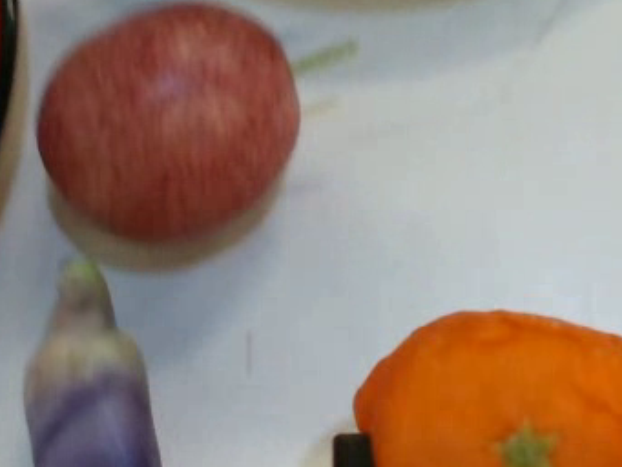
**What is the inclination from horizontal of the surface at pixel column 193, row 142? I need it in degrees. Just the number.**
32

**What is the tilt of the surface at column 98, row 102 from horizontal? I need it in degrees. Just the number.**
11

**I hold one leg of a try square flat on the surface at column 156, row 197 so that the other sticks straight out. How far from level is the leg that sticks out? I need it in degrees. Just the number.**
42

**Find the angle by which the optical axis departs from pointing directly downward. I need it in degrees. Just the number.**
16

